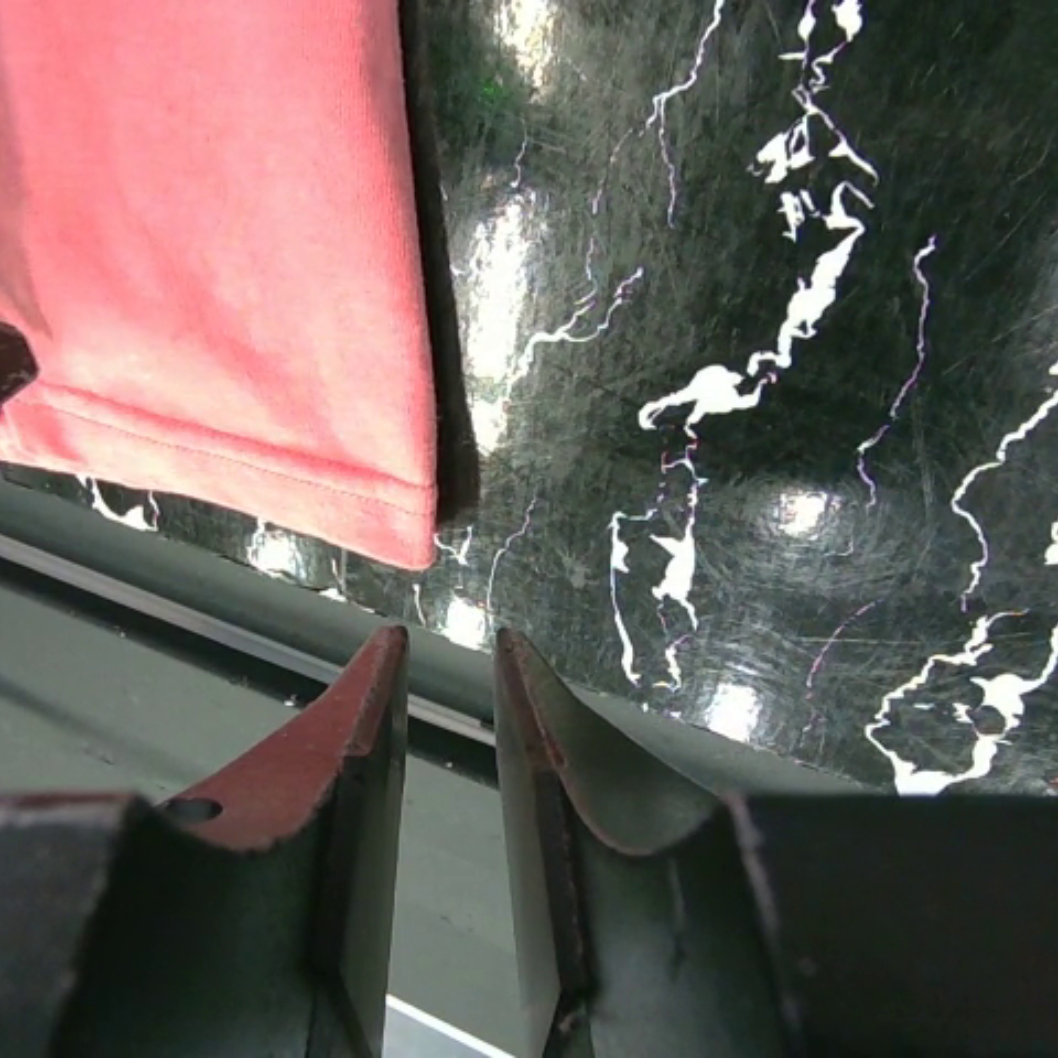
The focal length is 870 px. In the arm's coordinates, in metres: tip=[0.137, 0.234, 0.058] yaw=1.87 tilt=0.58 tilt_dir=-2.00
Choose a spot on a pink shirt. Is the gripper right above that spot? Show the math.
Pink shirt: pixel (188, 245)
Going straight down, the gripper lands at: (548, 530)
Offset right in the image ≈ -0.081 m
Offset up in the image ≈ 0.055 m
Image right, in the arm's axes = (cos(yaw), sin(yaw)) = (cos(1.87), sin(1.87)) = (-0.295, 0.956)
Image up, in the arm's axes = (-sin(yaw), cos(yaw)) = (-0.956, -0.295)
Move = offset right * image right + offset up * image up = -0.081 * (-0.295, 0.956) + 0.055 * (-0.956, -0.295) = (-0.029, -0.094) m
Target = tip + move = (0.137, 0.234) + (-0.029, -0.094) = (0.108, 0.140) m
Distance to move = sqrt((-0.029)^2 + (-0.094)^2) = 0.098 m
Lined up (within 0.02 m)? 0.098 >= 0.02, so no
